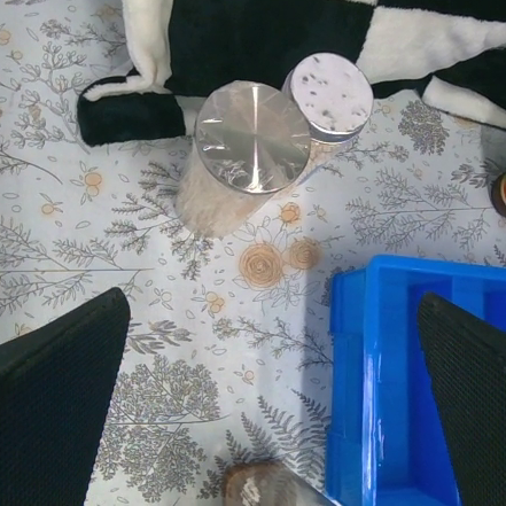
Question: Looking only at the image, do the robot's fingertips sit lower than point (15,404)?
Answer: No.

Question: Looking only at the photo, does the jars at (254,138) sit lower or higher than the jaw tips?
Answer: In the photo, the jars at (254,138) appears higher than the jaw tips.

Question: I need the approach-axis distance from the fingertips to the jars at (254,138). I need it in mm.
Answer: About 143 mm, forward only.

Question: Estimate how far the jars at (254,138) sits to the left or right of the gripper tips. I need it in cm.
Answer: 1.4 cm left, roughly.

